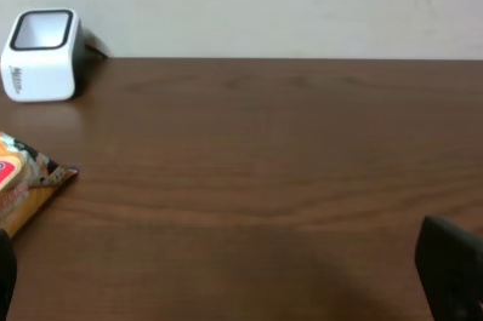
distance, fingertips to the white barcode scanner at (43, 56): 0.43 meters
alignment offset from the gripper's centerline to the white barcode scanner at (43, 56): 0.20 meters to the left, then 0.06 meters down
